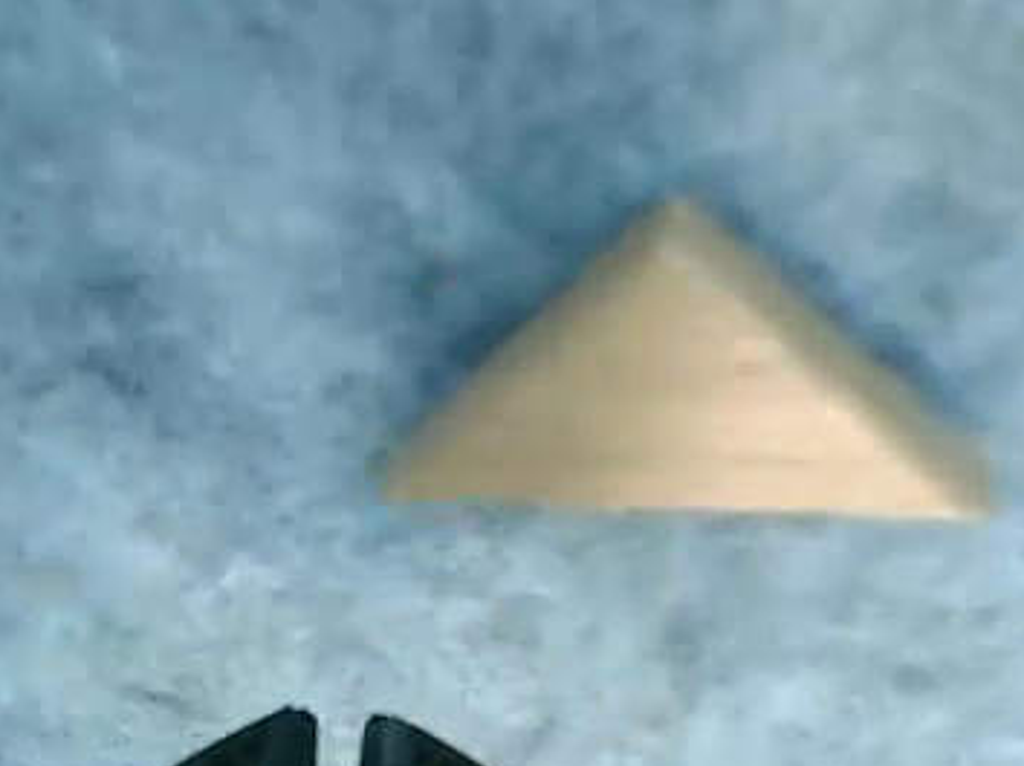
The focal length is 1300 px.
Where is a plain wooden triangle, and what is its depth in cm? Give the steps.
Location: (684, 400)
Edge pixels: (686, 510), (695, 207)
Size in pixels = √((695 - 686)² + (510 - 207)²) = 303 px
Real size ≈ 2.4 cm
Distance = focal length × real size / size in pixels = 1300 × 2.4 / 303 = 10.3 cm
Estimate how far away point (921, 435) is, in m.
0.100
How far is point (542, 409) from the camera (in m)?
0.104
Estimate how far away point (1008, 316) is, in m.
0.096
